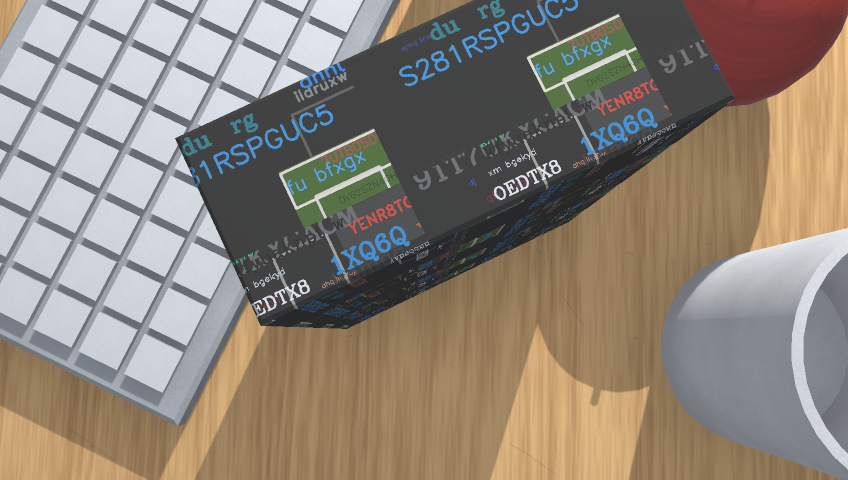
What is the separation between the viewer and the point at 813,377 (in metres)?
0.31

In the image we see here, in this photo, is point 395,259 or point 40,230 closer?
point 395,259

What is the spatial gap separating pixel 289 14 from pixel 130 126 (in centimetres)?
7.4

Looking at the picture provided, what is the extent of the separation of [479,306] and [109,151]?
6.04 inches

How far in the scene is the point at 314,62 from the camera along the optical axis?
310mm

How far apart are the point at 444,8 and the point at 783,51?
13.2 cm

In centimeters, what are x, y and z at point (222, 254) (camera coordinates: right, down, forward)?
(-7.6, 0.5, 30.5)

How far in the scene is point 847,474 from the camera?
0.21 meters

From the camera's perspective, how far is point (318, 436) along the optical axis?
311mm

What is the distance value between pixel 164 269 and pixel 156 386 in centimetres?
4.3

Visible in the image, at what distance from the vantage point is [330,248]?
0.15 m

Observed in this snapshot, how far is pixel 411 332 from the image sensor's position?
316 mm

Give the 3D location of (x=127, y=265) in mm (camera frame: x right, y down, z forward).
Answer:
(-112, 10, 304)

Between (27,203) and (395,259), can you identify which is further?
(27,203)

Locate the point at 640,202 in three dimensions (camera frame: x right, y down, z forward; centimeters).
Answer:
(8.6, -1.5, 32.2)

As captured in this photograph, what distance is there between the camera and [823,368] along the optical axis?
31.1 centimetres

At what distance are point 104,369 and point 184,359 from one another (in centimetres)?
3.0

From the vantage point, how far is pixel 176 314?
299 mm

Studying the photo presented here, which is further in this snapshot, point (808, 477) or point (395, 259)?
point (808, 477)

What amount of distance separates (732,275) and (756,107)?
93mm

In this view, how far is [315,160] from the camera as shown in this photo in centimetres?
14.8
